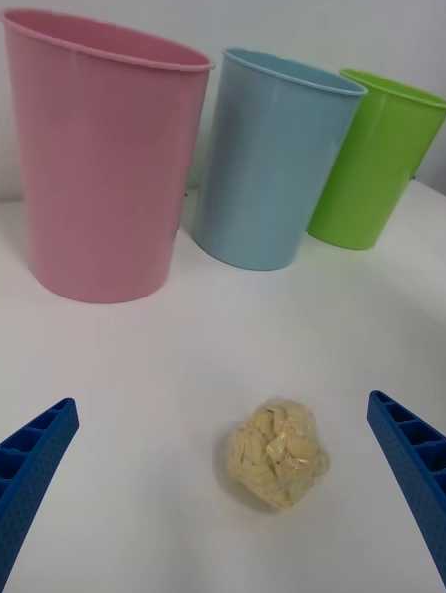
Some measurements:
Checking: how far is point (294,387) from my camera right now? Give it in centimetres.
approximately 36.4 cm

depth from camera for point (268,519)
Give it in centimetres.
approximately 26.5 cm

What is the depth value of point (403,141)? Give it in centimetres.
approximately 50.8 cm

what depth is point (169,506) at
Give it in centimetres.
approximately 25.9 cm

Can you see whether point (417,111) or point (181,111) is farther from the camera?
point (417,111)

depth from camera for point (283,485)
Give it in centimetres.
approximately 24.7 cm

